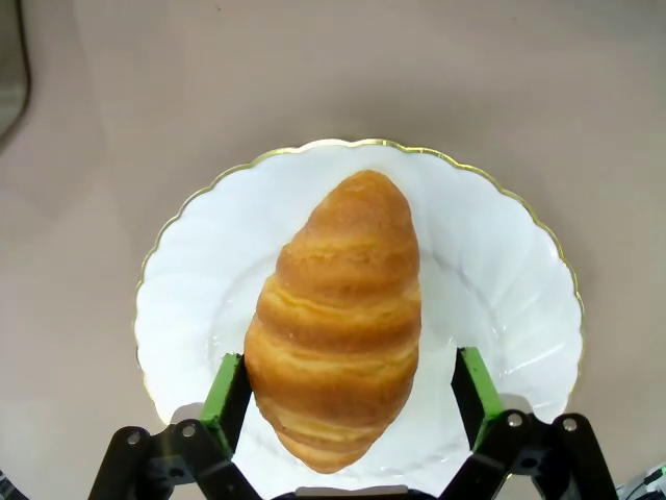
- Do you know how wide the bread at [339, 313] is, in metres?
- 0.060 metres.
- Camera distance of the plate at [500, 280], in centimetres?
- 14.3 centimetres.
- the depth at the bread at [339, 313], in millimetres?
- 119 millimetres.
